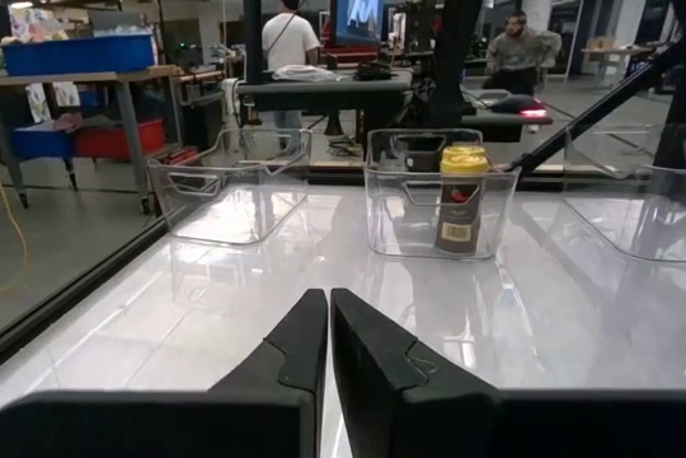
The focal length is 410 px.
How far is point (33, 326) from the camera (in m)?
0.395
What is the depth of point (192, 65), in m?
4.784
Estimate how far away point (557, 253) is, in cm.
48.3
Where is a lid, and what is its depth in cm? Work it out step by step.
Position in the image: (460, 163)
Endpoints: (441, 164), (487, 164)
Size in the image = 487 - 441 = 46 px
Real size ≈ 4.8 cm
Distance = focal length × real size / size in the image = 410 × 4.8 / 46 = 42.8 cm
